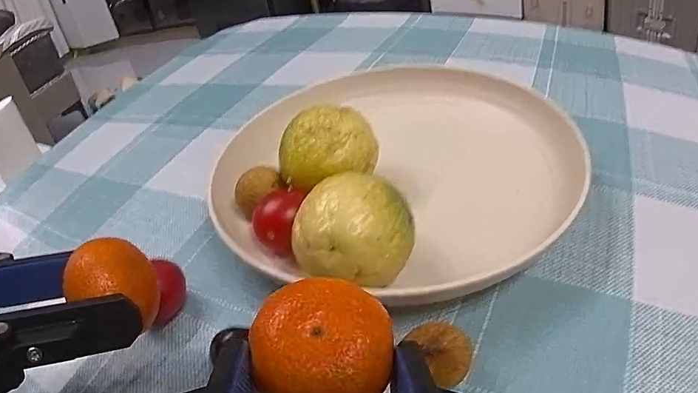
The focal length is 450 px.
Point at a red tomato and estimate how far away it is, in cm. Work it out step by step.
Position in the image: (276, 212)
Endpoints: (269, 249), (282, 188)
Span in the image = √((282 − 269)² + (249 − 188)²) = 62 px
Real span ≈ 2.9 cm
Distance from the camera = focal length × real span / span in the image = 450 × 2.9 / 62 = 21.0 cm
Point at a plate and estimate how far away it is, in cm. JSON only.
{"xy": [489, 166], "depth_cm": 24.5}
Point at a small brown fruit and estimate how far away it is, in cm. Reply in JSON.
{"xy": [444, 346], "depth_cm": 14.9}
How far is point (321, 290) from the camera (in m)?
0.114
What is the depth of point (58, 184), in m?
0.360
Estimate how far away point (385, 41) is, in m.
0.433
